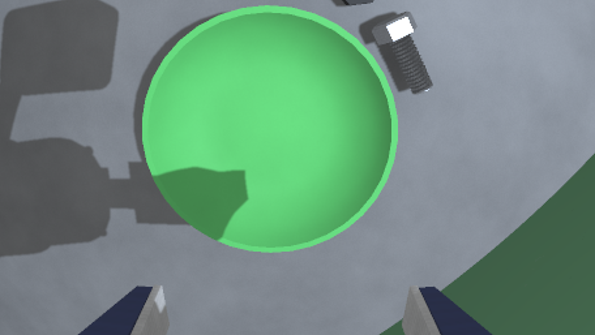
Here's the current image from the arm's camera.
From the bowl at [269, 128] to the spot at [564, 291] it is 56 centimeters.
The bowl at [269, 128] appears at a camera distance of 20 centimeters.
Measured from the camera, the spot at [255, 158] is 20 centimeters away.
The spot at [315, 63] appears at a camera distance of 18 centimeters.
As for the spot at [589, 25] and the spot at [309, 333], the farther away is the spot at [309, 333].
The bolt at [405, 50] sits 17 centimeters from the camera.
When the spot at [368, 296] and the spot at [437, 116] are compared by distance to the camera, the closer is the spot at [437, 116].
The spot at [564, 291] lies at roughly 49 centimeters from the camera.
